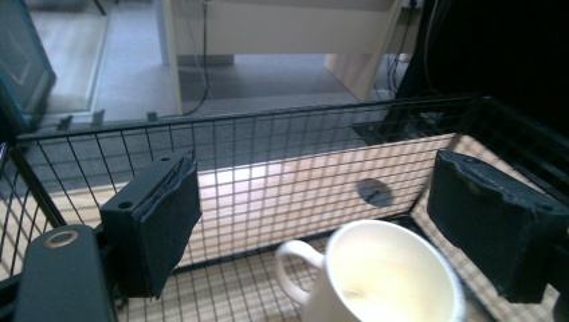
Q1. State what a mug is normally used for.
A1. A mug is normally used for drinking hot drinks such as coffee or tea.

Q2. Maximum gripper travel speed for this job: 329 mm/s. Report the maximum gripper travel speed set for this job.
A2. 329 mm/s

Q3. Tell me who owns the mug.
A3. Can't tell from the photo.

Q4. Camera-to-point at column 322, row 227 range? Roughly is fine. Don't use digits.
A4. thirty-two centimetres

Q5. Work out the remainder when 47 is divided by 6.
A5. The remainder when 47 is divided by 6 is 5.

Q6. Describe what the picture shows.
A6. A pale mug sits in a black wire basket between two dark gripper fingers, with a table and a grey floor in the background.

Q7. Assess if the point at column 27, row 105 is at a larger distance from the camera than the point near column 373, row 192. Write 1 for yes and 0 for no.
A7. 1

